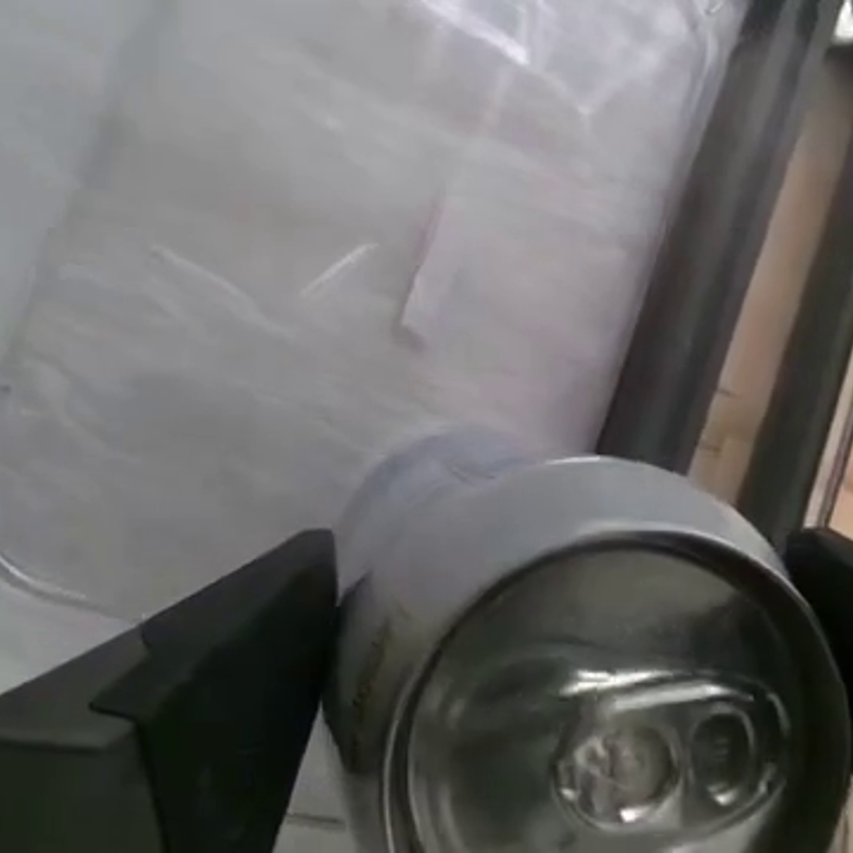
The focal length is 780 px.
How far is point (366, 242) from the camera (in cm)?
21.0
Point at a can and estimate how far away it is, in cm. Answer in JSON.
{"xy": [586, 697], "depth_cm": 8.6}
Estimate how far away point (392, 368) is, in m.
0.213
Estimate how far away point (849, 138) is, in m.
0.256
